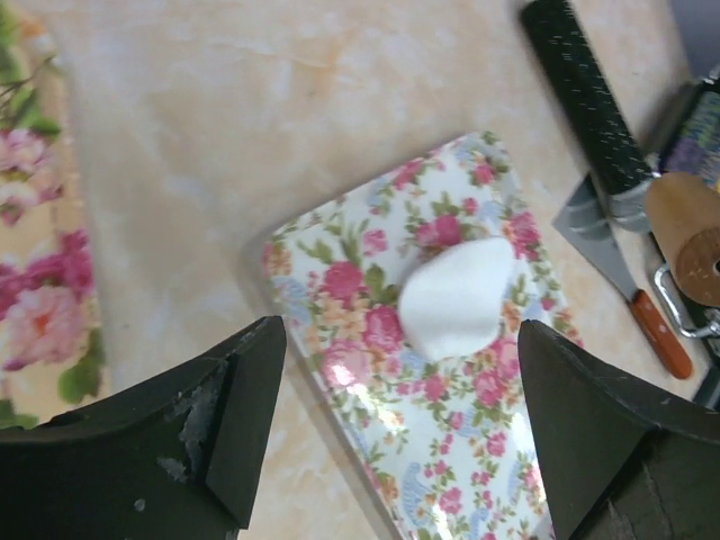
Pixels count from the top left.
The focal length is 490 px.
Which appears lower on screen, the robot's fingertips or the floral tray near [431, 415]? The floral tray near [431, 415] is lower in the picture.
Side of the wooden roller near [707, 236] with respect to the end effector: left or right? I'm going with right.
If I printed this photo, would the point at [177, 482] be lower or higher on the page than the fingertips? In the photo, the point at [177, 482] appears lower than the fingertips.
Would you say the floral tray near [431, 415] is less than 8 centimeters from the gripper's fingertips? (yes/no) no
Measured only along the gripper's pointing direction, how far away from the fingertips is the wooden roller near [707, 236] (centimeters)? I'd say 3.0 centimeters.
